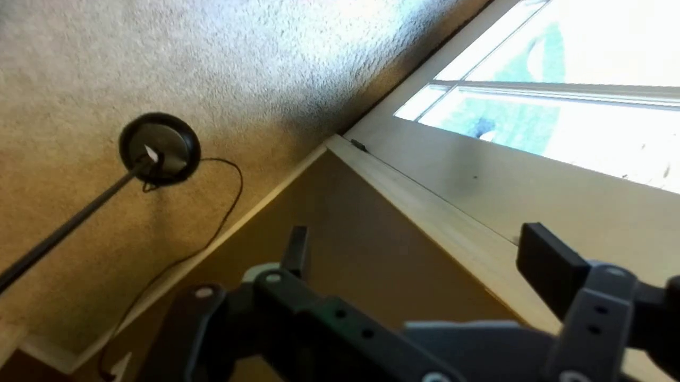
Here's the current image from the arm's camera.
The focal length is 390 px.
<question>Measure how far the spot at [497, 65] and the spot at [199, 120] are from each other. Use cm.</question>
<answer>77.0 centimeters</answer>
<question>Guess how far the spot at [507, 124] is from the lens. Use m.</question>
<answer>0.744 meters</answer>
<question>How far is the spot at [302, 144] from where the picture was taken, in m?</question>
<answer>1.149 meters</answer>
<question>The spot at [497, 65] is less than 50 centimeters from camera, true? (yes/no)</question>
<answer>No</answer>
